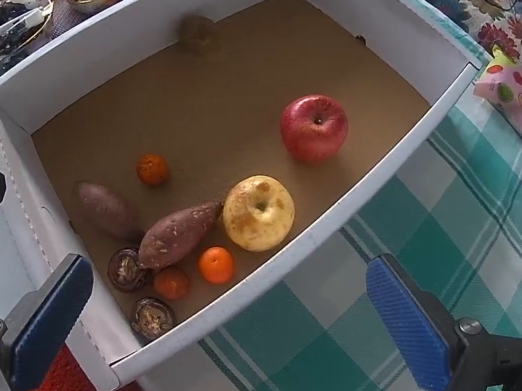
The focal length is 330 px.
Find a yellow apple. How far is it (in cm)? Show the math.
Position in the image: (258, 212)
Edge pixels: (236, 243), (281, 183)
Span in pixels = √((281 - 236)² + (243 - 183)²) = 75 px
Real span ≈ 6.6 cm
Distance from the camera = focal length × real span / span in pixels = 330 × 6.6 / 75 = 29.0 cm
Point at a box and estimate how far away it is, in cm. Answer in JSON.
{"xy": [380, 170], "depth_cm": 23.1}
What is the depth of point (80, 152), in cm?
34.3
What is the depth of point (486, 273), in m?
0.28
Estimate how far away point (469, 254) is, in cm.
29.4
